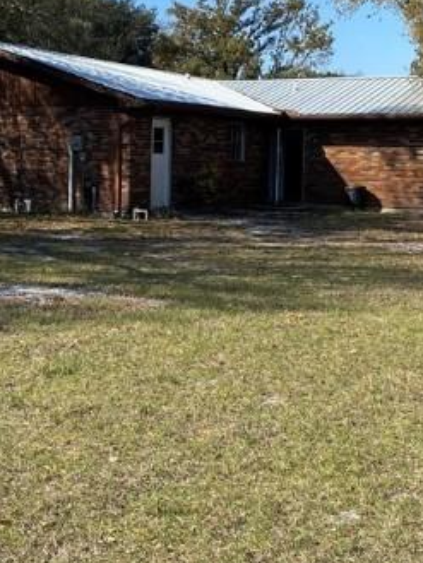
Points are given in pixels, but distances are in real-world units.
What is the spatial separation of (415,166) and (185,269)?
39.6 feet

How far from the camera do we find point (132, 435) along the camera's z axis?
4825mm

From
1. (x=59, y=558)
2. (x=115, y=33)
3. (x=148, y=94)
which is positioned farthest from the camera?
(x=115, y=33)

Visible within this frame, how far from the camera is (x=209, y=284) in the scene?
9844mm

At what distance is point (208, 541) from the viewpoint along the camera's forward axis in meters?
3.60

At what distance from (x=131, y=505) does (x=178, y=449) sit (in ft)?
2.47

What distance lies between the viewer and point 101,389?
222 inches

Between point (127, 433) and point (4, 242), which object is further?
point (4, 242)

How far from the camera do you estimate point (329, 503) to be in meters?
3.99

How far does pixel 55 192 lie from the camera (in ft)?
61.8

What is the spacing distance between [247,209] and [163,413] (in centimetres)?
1590

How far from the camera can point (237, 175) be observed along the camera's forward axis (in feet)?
71.2

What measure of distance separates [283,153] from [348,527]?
20070 mm

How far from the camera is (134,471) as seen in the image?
4307 mm

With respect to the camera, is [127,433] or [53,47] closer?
[127,433]

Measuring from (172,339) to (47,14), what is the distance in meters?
20.7

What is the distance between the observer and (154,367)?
20.4ft

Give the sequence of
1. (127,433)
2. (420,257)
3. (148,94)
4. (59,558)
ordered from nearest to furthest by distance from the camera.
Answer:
1. (59,558)
2. (127,433)
3. (420,257)
4. (148,94)

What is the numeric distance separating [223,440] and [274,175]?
18.7 meters

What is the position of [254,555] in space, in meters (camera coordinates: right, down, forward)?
(0.15, 1.01, 3.50)

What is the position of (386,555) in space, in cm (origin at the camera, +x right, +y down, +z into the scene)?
(64, 101, 355)

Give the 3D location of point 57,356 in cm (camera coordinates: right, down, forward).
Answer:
(-107, 52, 642)

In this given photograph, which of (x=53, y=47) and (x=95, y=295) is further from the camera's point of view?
(x=53, y=47)
